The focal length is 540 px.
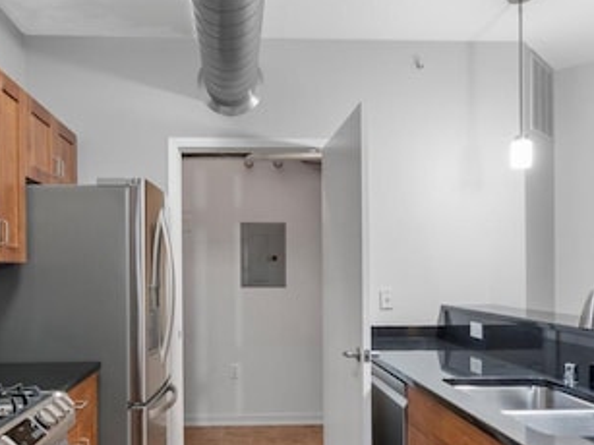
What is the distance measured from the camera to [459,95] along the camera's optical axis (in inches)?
127

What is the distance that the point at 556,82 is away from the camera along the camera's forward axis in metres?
3.45

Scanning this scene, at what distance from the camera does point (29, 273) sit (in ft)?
7.17

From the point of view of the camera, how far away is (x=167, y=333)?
252cm

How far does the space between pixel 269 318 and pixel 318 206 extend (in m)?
0.97

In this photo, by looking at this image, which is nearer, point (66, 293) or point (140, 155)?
point (66, 293)

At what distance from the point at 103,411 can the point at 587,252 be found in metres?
2.75

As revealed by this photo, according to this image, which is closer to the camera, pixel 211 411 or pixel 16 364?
pixel 16 364

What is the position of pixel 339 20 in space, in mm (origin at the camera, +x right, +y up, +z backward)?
(207, 1041, -2940)

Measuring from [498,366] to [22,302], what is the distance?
2049 mm

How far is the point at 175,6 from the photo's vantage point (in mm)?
2699

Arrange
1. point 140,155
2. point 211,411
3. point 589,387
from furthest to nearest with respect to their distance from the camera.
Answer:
point 211,411 > point 140,155 > point 589,387

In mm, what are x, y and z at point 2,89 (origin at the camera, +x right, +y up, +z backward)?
(-1163, 517, -2086)

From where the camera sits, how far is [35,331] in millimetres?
2170

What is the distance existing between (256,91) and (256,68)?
419 millimetres

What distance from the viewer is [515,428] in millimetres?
1394

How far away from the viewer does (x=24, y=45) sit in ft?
9.73

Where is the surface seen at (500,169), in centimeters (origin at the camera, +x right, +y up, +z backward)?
(114, 29, -321)

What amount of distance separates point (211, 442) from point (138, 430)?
1.63 metres

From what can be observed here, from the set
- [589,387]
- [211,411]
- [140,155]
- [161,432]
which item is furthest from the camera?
[211,411]

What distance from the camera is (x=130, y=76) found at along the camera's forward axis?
3.03 m

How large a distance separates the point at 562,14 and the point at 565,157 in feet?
2.79

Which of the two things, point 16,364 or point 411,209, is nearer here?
point 16,364
